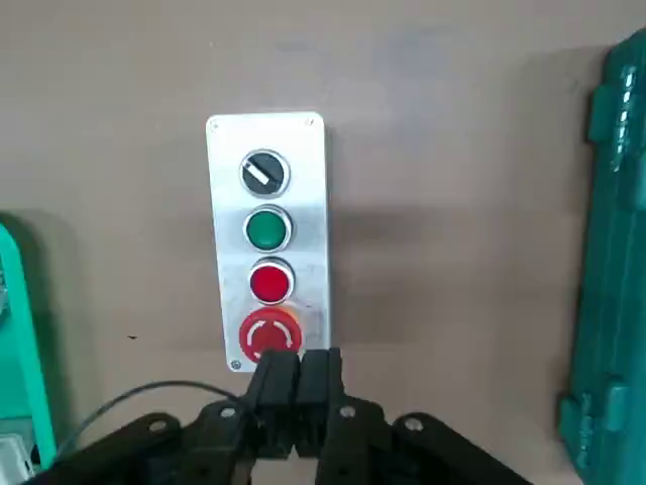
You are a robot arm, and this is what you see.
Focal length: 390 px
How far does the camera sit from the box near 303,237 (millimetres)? About 244 mm.
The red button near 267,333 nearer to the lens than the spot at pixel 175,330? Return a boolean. True
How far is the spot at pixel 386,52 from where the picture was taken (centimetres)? Roughly 28.3 cm.
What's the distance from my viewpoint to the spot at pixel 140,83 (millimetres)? Roughly 292 mm from the viewpoint.
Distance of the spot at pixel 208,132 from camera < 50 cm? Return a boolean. True
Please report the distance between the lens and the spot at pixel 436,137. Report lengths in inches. Roughly 11.6 in.
